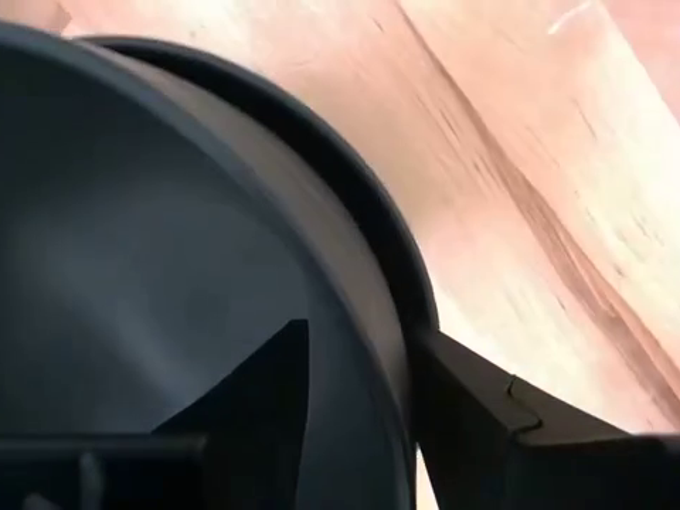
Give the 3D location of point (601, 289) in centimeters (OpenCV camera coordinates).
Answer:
(9.5, 1.3, 17.1)

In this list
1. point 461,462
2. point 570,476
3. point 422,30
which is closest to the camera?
point 570,476

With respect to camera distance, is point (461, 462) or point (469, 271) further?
point (469, 271)

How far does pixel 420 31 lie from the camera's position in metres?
0.15

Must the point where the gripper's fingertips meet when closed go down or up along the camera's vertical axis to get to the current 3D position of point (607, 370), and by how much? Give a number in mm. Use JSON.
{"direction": "down", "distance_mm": 25}

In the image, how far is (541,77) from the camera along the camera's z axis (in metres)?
0.15

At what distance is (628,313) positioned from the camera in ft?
0.56

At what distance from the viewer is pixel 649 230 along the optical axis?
161 millimetres

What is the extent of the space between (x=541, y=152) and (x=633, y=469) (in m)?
0.14

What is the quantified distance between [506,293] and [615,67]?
8.2 cm

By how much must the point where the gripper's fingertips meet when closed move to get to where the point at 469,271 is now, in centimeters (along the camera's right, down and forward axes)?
(4.3, -1.3, 6.6)

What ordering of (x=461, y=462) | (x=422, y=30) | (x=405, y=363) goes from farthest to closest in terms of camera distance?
1. (x=422, y=30)
2. (x=405, y=363)
3. (x=461, y=462)

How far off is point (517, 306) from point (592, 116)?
0.232 ft

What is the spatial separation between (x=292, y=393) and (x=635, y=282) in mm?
145

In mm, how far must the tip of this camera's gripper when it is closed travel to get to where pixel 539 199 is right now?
92

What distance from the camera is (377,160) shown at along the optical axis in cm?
16.6

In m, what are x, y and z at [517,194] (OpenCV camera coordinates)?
(0.062, -0.021, 0.164)

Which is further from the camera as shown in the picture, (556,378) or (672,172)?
(556,378)

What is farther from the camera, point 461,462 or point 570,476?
point 461,462

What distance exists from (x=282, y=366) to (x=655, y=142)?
145mm

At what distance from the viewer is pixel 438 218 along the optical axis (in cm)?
17.0

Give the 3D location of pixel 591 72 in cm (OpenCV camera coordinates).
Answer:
(7.9, -5.8, 14.8)

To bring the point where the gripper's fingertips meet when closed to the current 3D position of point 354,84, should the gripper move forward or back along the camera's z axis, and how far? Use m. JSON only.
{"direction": "forward", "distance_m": 0.049}

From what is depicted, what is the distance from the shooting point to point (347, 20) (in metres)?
0.15

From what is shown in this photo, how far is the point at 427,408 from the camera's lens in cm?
8.9

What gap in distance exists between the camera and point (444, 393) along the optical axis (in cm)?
8.1
